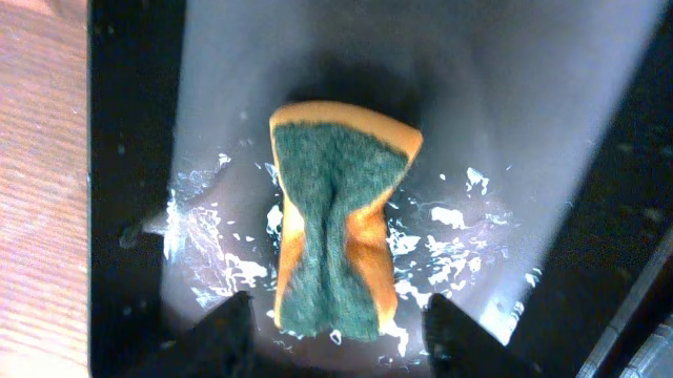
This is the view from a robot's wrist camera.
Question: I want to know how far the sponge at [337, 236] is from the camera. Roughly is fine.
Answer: 12 cm.

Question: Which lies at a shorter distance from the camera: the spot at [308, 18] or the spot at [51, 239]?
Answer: The spot at [308, 18].

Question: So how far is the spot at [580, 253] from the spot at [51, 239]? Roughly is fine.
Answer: 24 cm.

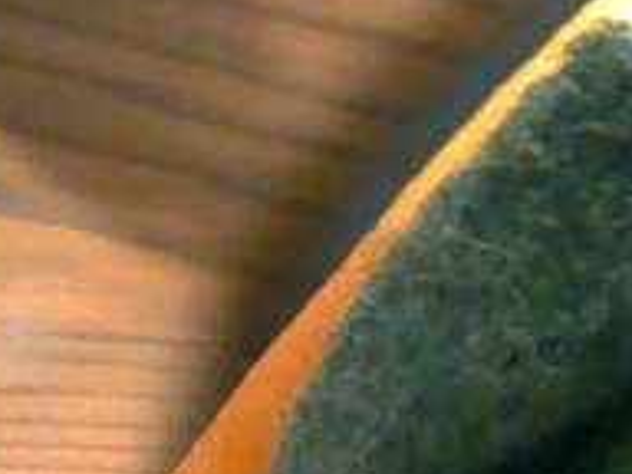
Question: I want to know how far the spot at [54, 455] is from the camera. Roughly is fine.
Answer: 20 cm.

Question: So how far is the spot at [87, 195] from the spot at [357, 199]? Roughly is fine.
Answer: 5 cm.

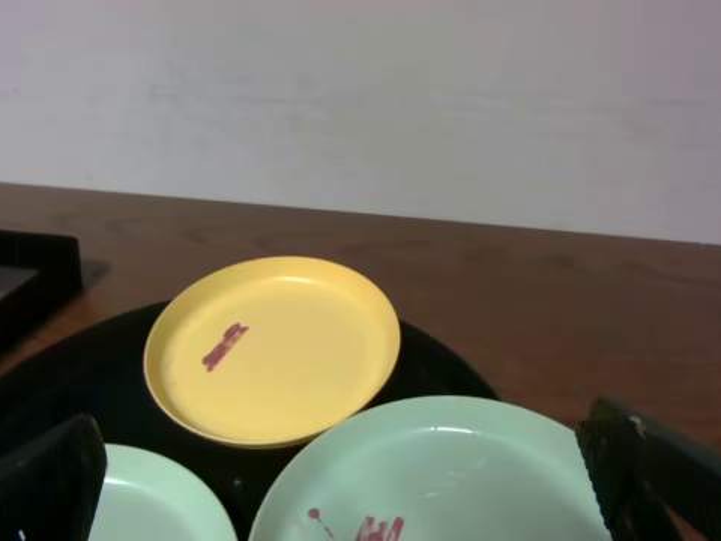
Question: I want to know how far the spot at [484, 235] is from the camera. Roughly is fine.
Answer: 59 cm.

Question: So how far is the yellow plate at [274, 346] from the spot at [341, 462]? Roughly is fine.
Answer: 11 cm.

